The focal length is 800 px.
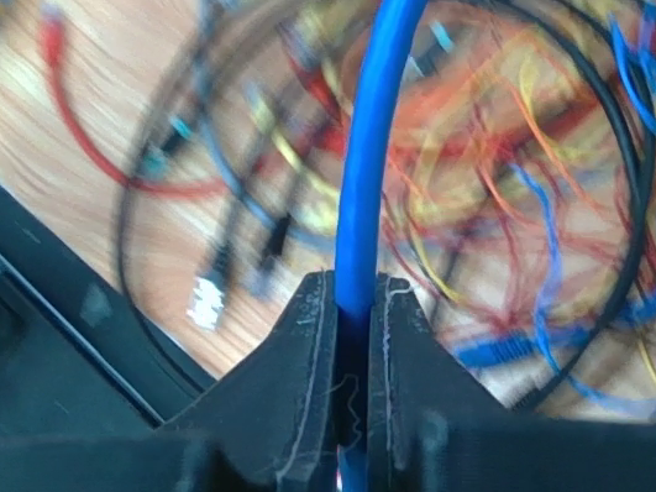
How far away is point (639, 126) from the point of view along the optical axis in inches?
13.19

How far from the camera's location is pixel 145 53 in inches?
19.32

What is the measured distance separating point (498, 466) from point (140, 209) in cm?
43.9

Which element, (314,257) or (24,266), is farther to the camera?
(24,266)

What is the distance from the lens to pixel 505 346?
333mm

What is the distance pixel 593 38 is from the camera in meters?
0.36

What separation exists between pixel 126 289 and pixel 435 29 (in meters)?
0.21

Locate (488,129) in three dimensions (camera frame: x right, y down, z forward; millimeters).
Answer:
(76, -55, 371)

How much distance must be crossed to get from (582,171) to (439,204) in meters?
0.07

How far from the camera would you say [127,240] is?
0.45 metres

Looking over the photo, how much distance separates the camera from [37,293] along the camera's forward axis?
0.48 meters

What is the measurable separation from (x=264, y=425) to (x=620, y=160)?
29.7cm

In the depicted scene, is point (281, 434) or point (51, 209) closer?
point (281, 434)

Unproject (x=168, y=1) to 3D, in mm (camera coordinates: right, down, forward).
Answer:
(-100, -153, 495)

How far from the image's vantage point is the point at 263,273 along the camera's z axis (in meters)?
0.41

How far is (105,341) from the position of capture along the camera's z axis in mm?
451

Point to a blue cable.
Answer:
(405, 40)

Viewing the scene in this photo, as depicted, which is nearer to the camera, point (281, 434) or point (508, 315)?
point (281, 434)
